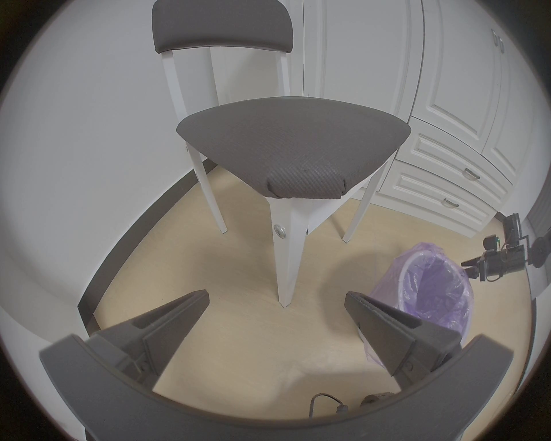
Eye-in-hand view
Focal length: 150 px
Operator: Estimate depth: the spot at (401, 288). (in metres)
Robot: Its depth is about 0.201 metres.
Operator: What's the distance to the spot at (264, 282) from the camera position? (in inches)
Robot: 18.0 inches.
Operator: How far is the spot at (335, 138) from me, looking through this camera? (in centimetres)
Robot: 9.9 centimetres, roughly.
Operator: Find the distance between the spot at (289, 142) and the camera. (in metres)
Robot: It's roughly 0.094 metres from the lens.
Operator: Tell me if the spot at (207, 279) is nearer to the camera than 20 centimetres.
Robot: no
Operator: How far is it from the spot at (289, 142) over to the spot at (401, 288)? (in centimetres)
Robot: Straight line: 29.7 centimetres.
